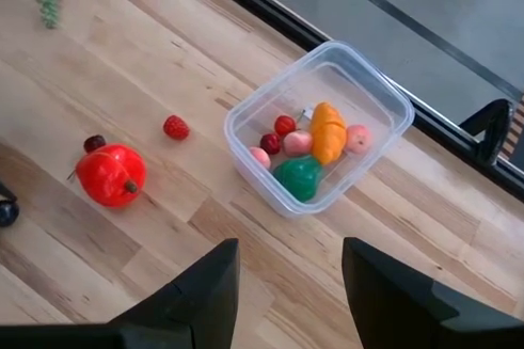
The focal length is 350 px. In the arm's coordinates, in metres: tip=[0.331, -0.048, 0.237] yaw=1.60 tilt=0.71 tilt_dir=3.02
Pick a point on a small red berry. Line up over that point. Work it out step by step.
Small red berry: at (176, 128)
Going straight down, the gripper lands at: (242, 296)
Gap right in the image ≈ -0.076 m
Gap up in the image ≈ 0.169 m
Image right, in the arm's axes = (cos(yaw), sin(yaw)) = (cos(1.60), sin(1.60)) = (-0.029, 1.000)
Image up, in the arm's axes = (-sin(yaw), cos(yaw)) = (-1.000, -0.029)
Move = gap right * image right + gap up * image up = -0.076 * (-0.029, 1.000) + 0.169 * (-1.000, -0.029) = (-0.167, -0.081) m
Target = tip + move = (0.331, -0.048) + (-0.167, -0.081) = (0.164, -0.129) m
Length of the move = sqrt((-0.167)^2 + (-0.081)^2) = 0.186 m
Already lined up (within 0.02 m)? 0.186 >= 0.02, so no
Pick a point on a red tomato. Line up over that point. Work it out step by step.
Red tomato: at (110, 169)
Going straight down, the gripper lands at: (242, 296)
Gap right in the image ≈ -0.125 m
Gap up in the image ≈ 0.105 m
Image right, in the arm's axes = (cos(yaw), sin(yaw)) = (cos(1.60), sin(1.60)) = (-0.029, 1.000)
Image up, in the arm's axes = (-sin(yaw), cos(yaw)) = (-1.000, -0.029)
Move = gap right * image right + gap up * image up = -0.125 * (-0.029, 1.000) + 0.105 * (-1.000, -0.029) = (-0.101, -0.128) m
Target = tip + move = (0.331, -0.048) + (-0.101, -0.128) = (0.230, -0.176) m
Length of the move = sqrt((-0.101)^2 + (-0.128)^2) = 0.163 m
Already lined up (within 0.02 m)? 0.163 >= 0.02, so no
